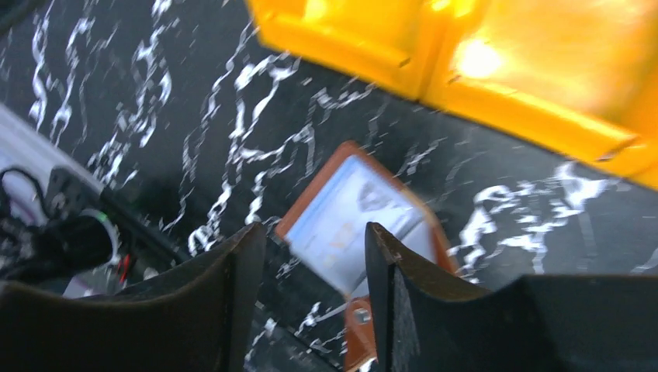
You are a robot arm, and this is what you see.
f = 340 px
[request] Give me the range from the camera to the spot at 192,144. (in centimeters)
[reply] I'd estimate 31.8 centimeters.
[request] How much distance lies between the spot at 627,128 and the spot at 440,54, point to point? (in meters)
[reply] About 0.121 meters.
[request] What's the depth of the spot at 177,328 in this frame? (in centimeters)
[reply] Roughly 6.1 centimeters.
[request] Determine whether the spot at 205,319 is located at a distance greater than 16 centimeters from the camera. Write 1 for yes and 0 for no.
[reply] 0
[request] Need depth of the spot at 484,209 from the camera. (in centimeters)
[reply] It's 24.0 centimeters away.
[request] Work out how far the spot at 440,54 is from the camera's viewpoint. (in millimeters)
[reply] Close to 171 millimeters.
